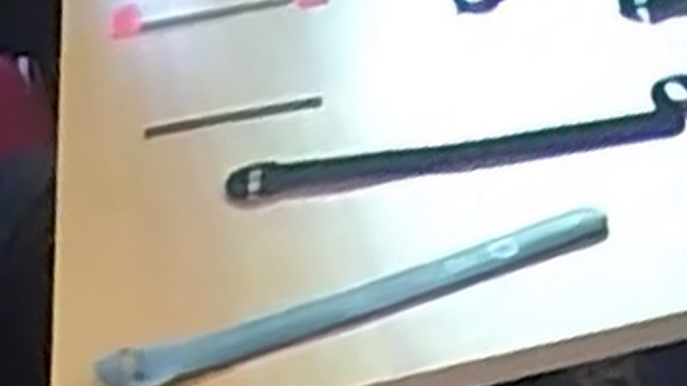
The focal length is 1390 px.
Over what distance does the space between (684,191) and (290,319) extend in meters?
0.188

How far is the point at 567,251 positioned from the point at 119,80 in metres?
0.438

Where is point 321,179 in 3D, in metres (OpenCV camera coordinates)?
(-0.010, -0.006, 0.631)

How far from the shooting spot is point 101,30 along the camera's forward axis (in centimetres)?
84.9

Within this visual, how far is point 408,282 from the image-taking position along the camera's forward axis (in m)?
0.538

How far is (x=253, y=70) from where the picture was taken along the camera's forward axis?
0.935 meters

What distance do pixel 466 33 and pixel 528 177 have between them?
21.9cm

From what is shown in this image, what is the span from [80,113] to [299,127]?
0.253 m

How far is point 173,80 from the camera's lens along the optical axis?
0.911 metres

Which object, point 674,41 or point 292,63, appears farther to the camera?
point 292,63

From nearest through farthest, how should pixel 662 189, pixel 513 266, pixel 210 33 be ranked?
pixel 513 266 → pixel 662 189 → pixel 210 33

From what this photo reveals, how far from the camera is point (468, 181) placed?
61.6cm

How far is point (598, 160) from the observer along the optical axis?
62.1 centimetres

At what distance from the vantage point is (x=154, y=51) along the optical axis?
884 millimetres

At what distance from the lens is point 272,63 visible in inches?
36.64

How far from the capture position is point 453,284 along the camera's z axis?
0.536m

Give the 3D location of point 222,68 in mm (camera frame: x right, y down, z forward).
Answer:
(-79, -81, 923)

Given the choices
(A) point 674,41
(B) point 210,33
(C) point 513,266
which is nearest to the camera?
(C) point 513,266

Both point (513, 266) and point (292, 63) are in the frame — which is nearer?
point (513, 266)

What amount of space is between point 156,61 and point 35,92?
0.827m

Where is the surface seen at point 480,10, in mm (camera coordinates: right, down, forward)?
(83, -110, 840)

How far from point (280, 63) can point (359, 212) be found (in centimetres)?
34.0

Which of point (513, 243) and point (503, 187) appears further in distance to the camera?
point (503, 187)
